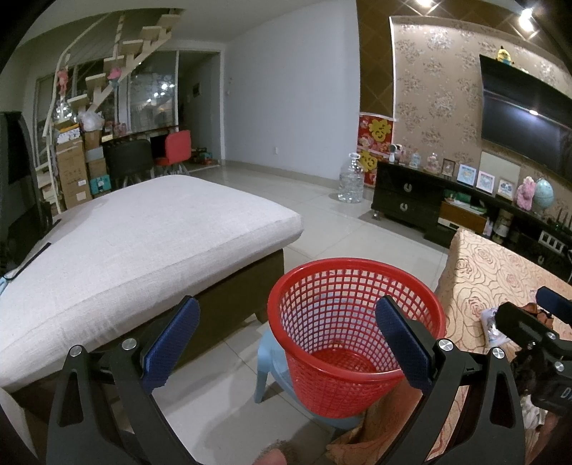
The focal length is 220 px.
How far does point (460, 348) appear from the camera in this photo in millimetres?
214

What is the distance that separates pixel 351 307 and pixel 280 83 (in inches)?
107.14

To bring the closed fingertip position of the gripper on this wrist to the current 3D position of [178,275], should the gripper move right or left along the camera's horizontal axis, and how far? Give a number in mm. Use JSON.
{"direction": "left", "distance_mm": 190}

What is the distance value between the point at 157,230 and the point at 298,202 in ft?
4.867

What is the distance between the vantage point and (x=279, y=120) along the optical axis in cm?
243.0

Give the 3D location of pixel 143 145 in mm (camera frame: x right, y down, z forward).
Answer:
(-1365, -885, 1657)

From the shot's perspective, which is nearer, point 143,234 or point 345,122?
point 143,234

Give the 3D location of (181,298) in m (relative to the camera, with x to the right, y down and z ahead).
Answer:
(-0.202, 0.116, 0.381)

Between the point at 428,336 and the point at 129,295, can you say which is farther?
the point at 129,295

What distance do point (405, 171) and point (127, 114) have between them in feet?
10.926

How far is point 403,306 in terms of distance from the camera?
27.4 cm

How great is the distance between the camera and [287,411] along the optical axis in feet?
1.515

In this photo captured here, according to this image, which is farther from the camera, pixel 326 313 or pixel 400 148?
pixel 400 148

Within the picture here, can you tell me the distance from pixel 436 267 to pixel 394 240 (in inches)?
13.43

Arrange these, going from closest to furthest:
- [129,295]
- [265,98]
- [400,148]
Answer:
[129,295] < [400,148] < [265,98]

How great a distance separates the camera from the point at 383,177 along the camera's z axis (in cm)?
138.4

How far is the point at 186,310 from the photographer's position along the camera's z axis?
0.088m

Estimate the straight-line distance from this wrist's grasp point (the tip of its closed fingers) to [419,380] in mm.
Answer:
90

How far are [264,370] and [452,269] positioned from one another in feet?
1.572

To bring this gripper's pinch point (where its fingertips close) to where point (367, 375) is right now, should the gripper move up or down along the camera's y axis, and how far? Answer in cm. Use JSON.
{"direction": "down", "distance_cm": 7.6}

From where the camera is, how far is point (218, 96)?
3.017 metres

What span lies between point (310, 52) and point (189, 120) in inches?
124.50

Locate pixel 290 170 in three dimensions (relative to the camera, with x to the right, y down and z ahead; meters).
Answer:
(0.046, -0.827, 2.608)

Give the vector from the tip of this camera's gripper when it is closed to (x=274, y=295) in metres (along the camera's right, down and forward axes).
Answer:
(-0.013, 0.030, 0.114)

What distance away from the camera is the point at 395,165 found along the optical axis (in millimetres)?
1296

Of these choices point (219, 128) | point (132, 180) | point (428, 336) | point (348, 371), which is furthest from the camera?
point (219, 128)

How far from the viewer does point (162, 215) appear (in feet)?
1.675
